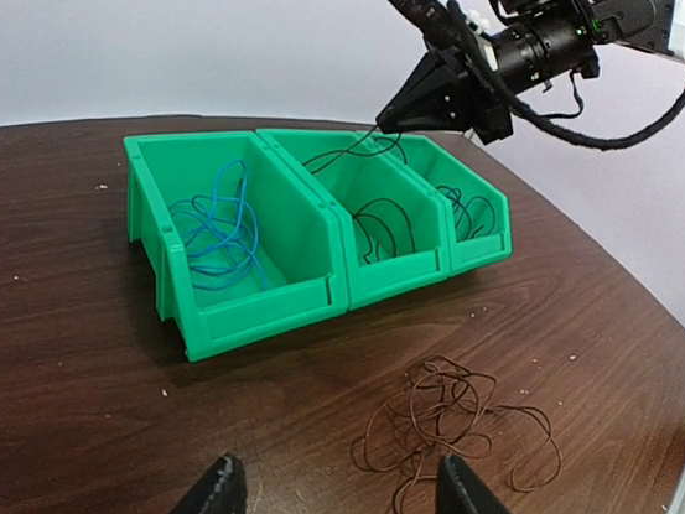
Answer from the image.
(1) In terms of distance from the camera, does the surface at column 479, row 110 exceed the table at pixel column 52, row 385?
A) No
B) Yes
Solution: B)
